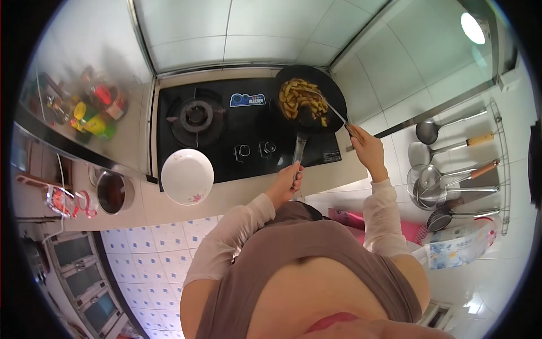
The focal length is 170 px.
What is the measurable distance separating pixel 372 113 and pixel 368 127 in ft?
0.231

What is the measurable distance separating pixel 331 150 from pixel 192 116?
0.574 metres

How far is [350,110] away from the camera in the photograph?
2.558 ft

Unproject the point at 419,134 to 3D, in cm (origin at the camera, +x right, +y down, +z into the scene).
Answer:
(49.4, -11.6, 44.9)

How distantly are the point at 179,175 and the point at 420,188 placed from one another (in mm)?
830

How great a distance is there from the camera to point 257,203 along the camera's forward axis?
42.9 cm

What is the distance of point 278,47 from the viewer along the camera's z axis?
1.971ft

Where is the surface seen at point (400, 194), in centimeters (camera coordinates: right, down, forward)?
(53.1, 11.2, 60.5)

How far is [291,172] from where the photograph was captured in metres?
0.479

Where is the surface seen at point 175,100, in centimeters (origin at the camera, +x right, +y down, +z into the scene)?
(-38.7, -25.6, 54.2)

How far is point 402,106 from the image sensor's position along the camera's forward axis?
1.807 ft

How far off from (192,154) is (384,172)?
0.572 meters

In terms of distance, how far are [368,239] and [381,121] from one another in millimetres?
524

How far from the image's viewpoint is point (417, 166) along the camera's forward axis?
470mm

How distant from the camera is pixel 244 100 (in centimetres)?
64.7

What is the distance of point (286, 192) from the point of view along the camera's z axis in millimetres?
466

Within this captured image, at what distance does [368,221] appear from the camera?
16.32 inches
